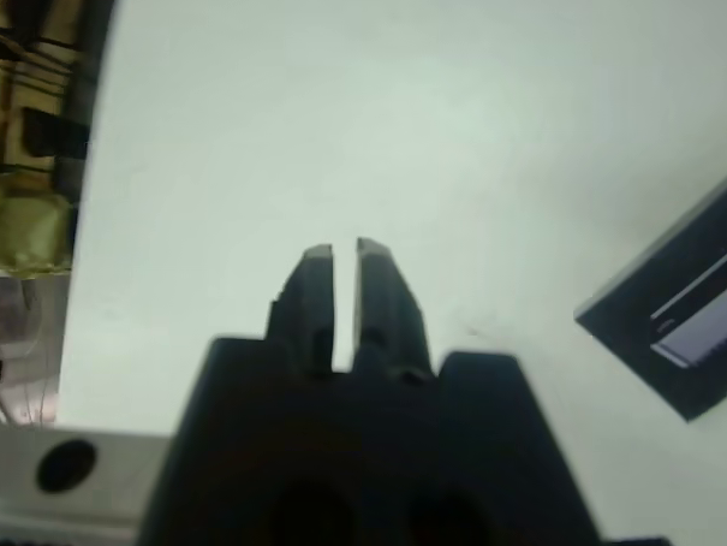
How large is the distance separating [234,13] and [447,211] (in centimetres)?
24.8

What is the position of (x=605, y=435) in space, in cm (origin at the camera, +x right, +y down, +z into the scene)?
(11.1, 7.5, 16.7)

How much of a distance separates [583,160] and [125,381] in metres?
0.45

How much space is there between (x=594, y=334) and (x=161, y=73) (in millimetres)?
408

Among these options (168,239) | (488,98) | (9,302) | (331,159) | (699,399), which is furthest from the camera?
(9,302)

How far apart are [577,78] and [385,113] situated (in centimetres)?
10.0

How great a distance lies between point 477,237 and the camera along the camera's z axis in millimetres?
195

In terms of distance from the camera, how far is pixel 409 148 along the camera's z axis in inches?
8.41

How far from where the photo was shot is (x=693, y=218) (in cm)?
15.2

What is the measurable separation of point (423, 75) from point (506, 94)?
50 mm

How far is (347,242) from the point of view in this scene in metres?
0.23

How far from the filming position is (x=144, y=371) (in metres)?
0.36

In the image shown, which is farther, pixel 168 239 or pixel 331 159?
pixel 168 239

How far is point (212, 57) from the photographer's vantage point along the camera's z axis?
0.30 m

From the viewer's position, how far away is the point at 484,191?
0.19 metres

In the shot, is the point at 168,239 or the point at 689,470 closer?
the point at 689,470

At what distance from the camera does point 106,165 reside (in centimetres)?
38.4

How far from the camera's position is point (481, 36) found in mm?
195

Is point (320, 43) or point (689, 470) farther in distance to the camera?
point (320, 43)

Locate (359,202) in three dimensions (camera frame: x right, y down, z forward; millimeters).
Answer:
(-2, -45, 230)

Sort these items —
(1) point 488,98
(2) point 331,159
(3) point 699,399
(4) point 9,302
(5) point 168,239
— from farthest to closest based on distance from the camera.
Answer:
(4) point 9,302, (5) point 168,239, (2) point 331,159, (1) point 488,98, (3) point 699,399

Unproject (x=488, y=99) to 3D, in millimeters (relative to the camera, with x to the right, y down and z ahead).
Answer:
(65, -91, 193)

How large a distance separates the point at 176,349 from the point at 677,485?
362 mm
